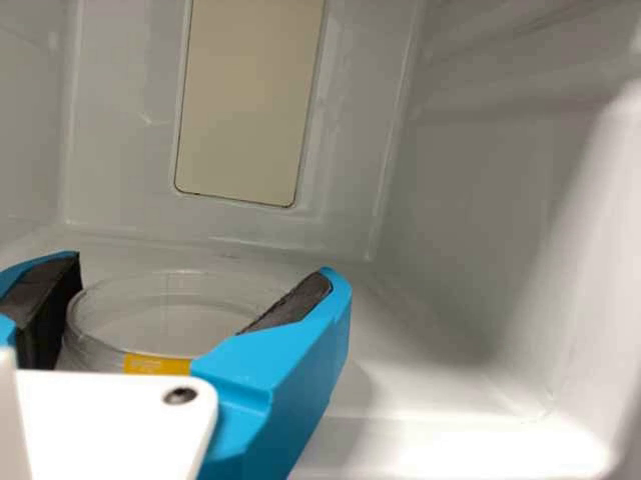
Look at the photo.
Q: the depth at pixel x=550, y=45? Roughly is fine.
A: The depth is 8 in.
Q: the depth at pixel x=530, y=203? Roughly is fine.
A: The depth is 8 in.
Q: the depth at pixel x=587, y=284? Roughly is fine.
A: The depth is 7 in.
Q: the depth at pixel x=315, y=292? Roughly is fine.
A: The depth is 4 in.
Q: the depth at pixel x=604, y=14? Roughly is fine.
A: The depth is 7 in.
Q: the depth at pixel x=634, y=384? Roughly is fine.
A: The depth is 6 in.
